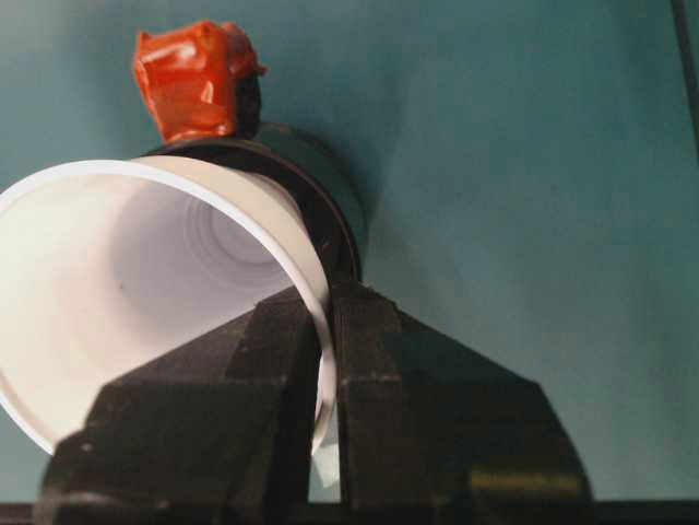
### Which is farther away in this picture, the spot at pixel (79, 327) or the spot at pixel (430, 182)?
the spot at pixel (430, 182)

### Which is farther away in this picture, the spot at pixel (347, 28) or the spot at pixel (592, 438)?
the spot at pixel (592, 438)

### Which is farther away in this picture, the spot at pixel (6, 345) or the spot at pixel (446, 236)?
the spot at pixel (446, 236)

